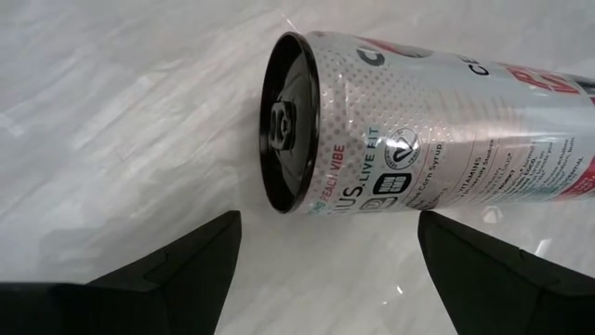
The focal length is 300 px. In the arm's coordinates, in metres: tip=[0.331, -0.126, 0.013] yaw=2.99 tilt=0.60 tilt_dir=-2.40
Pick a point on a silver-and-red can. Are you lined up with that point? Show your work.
Silver-and-red can: at (418, 131)
Spot straight below the gripper: (305, 220)
Error right in the picture ≈ 0.010 m
Error up in the picture ≈ 0.027 m
Picture right, in the arm's axes = (cos(yaw), sin(yaw)) = (cos(2.99), sin(2.99)) = (-0.989, 0.151)
Picture up, in the arm's axes = (-sin(yaw), cos(yaw)) = (-0.151, -0.989)
Move = error right * picture right + error up * picture up = 0.010 * (-0.989, 0.151) + 0.027 * (-0.151, -0.989) = (-0.014, -0.025) m
Goal = tip + move = (0.331, -0.126) + (-0.014, -0.025) = (0.317, -0.151) m
Distance to move = sqrt((-0.014)^2 + (-0.025)^2) = 0.029 m
Lined up (within 0.02 m)? 0.029 >= 0.02, so no
